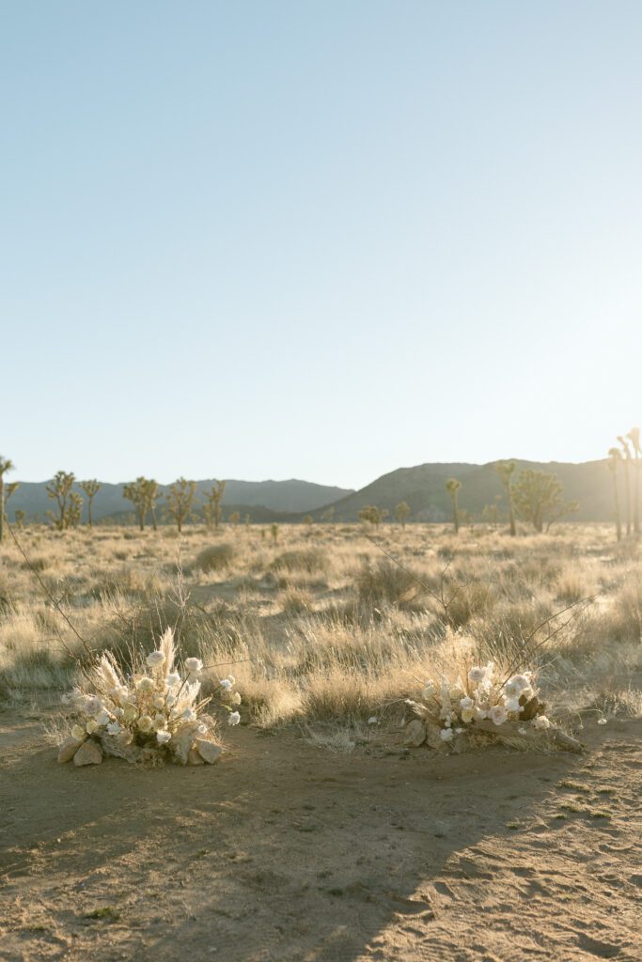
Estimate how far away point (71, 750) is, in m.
5.52
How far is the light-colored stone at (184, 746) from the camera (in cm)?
554.3
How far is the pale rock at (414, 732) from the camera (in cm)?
597.7
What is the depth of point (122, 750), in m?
5.48
